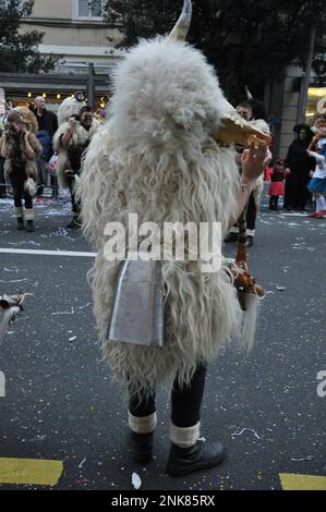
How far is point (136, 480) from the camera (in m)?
2.219
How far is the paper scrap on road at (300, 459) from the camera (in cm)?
240.4
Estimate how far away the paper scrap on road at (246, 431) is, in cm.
259.4
